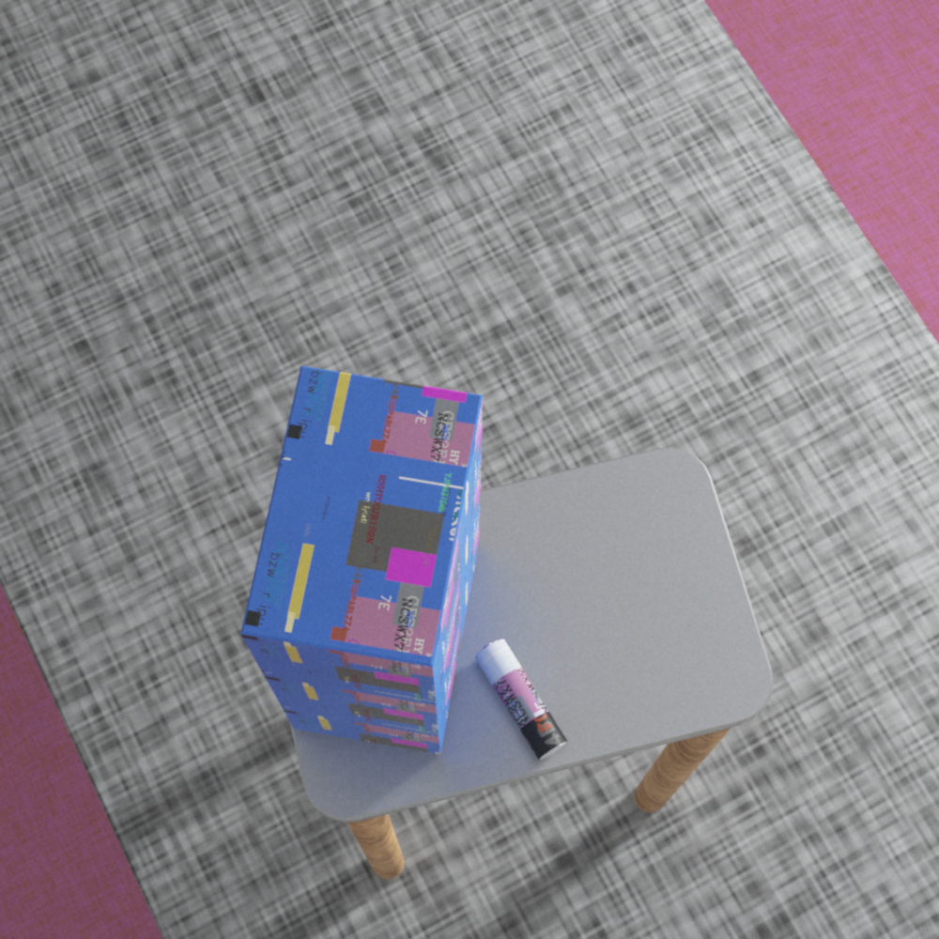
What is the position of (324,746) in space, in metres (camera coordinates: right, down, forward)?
(-0.060, 0.114, 0.675)

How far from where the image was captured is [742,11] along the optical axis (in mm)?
2053

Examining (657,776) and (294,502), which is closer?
(294,502)

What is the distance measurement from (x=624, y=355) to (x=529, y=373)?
0.210ft

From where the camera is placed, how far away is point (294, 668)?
55.3 cm

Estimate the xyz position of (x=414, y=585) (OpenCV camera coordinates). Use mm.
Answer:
(-17, 37, 520)

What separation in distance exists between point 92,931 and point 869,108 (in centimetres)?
131.0

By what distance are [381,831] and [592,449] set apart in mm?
363

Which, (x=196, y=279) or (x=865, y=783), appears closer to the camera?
(x=865, y=783)

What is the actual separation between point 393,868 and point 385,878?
45mm

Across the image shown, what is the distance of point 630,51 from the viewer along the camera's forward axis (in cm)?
114.4

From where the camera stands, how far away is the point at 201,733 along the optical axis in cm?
98.8

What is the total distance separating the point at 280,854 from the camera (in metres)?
0.965

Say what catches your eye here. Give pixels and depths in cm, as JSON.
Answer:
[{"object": "battery", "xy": [520, 699], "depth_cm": 66.7}]

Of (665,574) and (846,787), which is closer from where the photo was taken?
(665,574)

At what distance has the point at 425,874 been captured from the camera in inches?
37.87

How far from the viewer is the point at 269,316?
1078 millimetres

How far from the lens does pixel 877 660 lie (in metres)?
1.004
